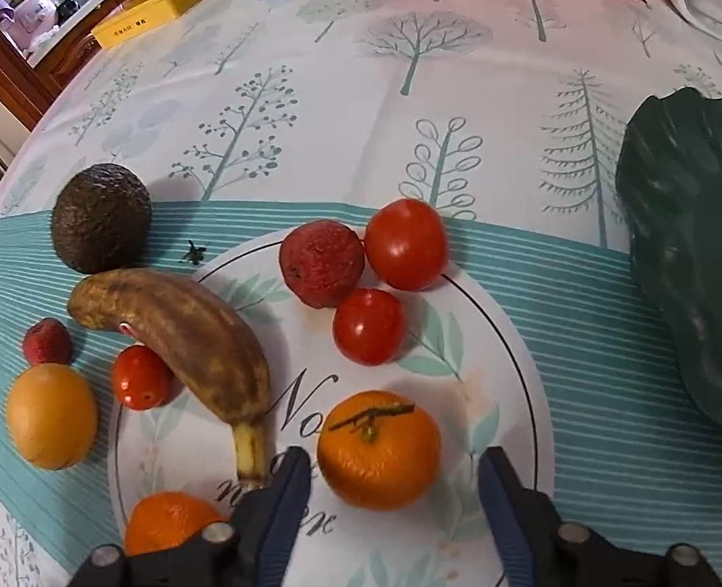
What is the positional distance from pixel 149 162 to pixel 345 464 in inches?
9.83

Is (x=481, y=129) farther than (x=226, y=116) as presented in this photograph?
No

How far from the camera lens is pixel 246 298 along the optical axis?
17.8 centimetres

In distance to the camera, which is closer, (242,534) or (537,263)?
(242,534)

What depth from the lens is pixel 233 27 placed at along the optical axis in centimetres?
32.5

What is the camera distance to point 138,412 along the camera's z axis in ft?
0.546

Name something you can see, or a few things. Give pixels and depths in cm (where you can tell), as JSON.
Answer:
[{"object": "round printed mat", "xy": [458, 554], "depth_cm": 11.6}, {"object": "large yellow fruit", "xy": [51, 415]}, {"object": "brown banana", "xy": [185, 340], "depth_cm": 14.0}, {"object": "stemmed mandarin", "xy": [378, 449], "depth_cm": 11.0}, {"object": "avocado", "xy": [100, 216], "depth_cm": 16.5}]

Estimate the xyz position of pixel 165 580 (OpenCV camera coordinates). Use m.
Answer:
(-0.042, 0.056, 0.058)

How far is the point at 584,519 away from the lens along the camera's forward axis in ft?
0.362

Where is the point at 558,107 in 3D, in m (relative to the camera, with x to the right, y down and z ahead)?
(0.111, -0.114, 0.194)

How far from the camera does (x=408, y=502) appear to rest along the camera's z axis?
0.112 m

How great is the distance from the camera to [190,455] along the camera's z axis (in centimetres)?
15.2

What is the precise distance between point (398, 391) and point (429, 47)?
231 mm

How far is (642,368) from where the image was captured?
0.128m

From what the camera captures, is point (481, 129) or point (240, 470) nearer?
point (240, 470)

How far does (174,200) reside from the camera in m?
0.220

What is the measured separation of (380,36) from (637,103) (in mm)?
185

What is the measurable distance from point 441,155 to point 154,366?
167mm
